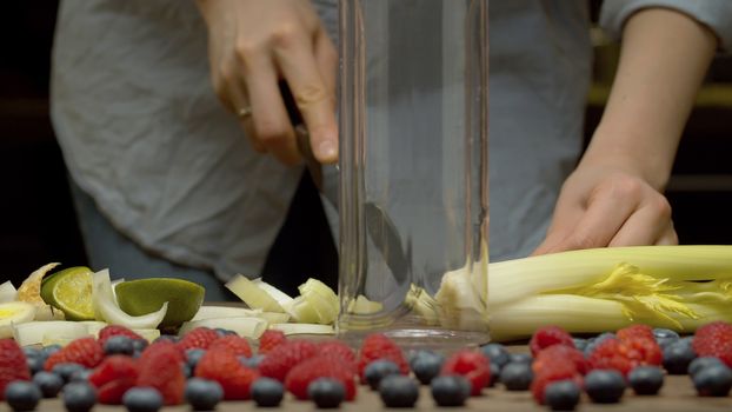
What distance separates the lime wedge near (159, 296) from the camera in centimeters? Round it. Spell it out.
One hundred twenty-five centimetres
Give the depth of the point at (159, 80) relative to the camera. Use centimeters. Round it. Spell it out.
One hundred eighty-two centimetres
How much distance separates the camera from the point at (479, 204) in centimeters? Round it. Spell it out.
One hundred twenty centimetres
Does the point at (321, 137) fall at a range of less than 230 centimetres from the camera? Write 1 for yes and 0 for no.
1
